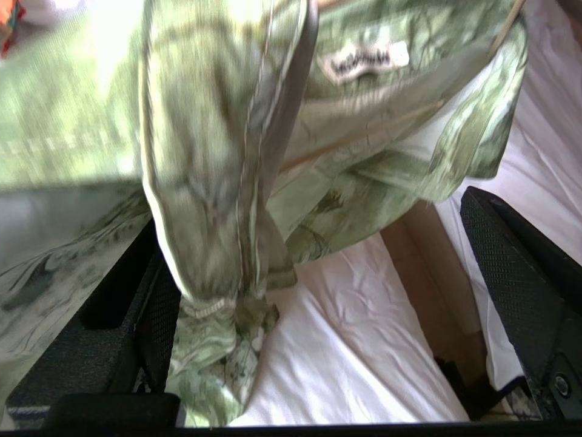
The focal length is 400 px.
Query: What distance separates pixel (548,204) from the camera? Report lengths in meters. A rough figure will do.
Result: Roughly 1.11 m.
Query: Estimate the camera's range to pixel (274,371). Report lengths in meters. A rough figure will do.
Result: Roughly 0.61 m.
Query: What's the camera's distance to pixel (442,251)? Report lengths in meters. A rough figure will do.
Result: Roughly 1.44 m.
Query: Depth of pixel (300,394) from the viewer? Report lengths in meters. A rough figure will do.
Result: Roughly 0.61 m.
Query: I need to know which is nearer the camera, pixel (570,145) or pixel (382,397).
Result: Pixel (382,397).
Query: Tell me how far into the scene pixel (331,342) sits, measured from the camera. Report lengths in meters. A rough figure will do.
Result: Roughly 0.67 m.
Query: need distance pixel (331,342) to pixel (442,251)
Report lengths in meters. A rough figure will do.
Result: Roughly 0.92 m.
